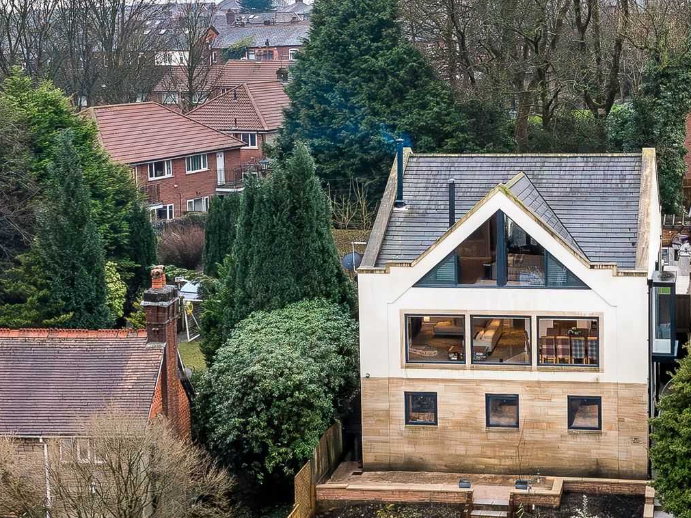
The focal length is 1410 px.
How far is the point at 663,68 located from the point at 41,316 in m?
25.7

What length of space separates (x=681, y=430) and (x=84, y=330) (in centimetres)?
1655

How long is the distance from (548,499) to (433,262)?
7.27 meters

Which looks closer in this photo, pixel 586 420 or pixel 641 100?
pixel 586 420

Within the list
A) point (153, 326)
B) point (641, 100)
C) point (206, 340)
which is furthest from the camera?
point (641, 100)

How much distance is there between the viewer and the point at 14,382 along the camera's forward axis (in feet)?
123

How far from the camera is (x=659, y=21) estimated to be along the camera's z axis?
5594cm

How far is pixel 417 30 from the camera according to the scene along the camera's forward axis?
6569 cm

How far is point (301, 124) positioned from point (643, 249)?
26.1 m

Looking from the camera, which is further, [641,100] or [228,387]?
[641,100]

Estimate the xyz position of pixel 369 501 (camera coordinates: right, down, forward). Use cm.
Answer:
(65, 662, 3848)

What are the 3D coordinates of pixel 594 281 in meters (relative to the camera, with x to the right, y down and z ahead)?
(6.80, 0.62, 38.10)

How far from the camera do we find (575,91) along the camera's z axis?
207 ft

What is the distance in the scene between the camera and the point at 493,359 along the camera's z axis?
39259mm

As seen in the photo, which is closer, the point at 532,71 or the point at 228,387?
the point at 228,387

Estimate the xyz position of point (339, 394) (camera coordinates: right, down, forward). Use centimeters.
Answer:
(-17, 396, 4126)

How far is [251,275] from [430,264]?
6526mm

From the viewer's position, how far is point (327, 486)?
38.5 meters

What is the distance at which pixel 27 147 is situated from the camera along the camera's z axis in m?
55.7

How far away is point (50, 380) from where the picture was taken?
123ft

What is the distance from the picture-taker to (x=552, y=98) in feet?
208

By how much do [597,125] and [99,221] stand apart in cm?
2205

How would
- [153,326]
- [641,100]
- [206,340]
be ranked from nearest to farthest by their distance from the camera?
1. [153,326]
2. [206,340]
3. [641,100]
